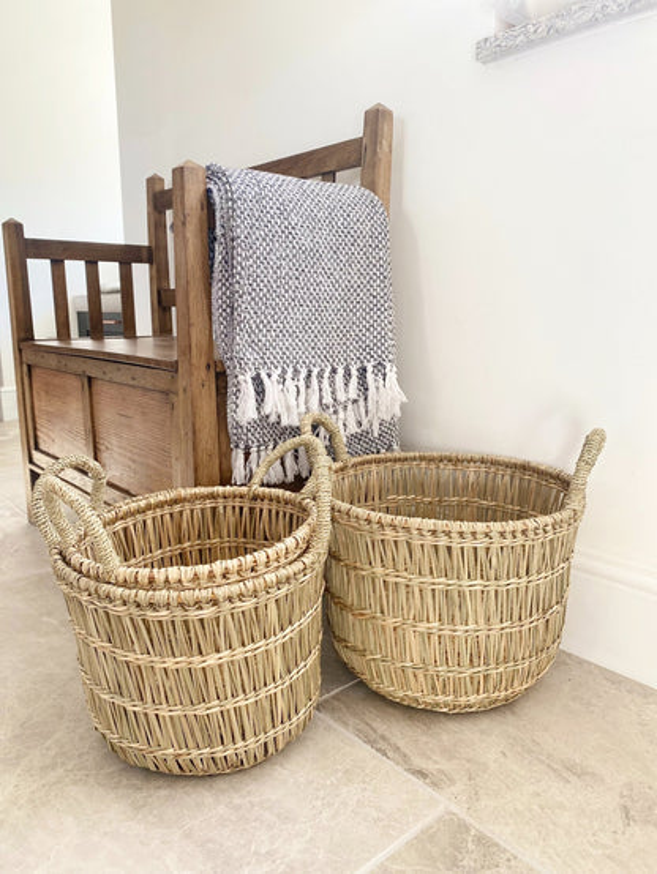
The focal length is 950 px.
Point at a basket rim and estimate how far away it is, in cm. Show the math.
Position in the image: (180, 595)
Edge pixels: (63, 589), (322, 563)
Size in the image = sqrt((322 - 63)**2 + (589 - 563)**2) = 260 px
Real size ~ 35.0 cm
Distance = focal length * real size / size in the image = 950 * 35.0 / 260 = 127.9 cm
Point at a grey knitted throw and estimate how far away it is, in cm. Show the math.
Position in the image: (302, 313)
Edge pixels: (283, 177), (305, 474)
Size in the image = sqrt((305 - 283)**2 + (474 - 177)**2) = 298 px
Real size ~ 53.2 cm
Distance = focal length * real size / size in the image = 950 * 53.2 / 298 = 169.6 cm
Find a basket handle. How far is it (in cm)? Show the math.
Position in the image: (313, 483)
Edge pixels: (291, 439), (327, 546)
Size in the image = sqrt((327 - 291)**2 + (546 - 439)**2) = 113 px
Real size ~ 17.6 cm
Distance = focal length * real size / size in the image = 950 * 17.6 / 113 = 148.0 cm
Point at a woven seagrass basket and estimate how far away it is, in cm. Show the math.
Position in the image: (195, 614)
Edge pixels: (172, 491), (226, 769)
Size in the image = sqrt((226 - 172)**2 + (769 - 491)**2) = 283 px
Real size ~ 39.9 cm
Distance = focal length * real size / size in the image = 950 * 39.9 / 283 = 133.9 cm
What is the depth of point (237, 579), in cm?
130.3
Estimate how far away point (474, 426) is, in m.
1.87
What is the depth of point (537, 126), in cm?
165.9
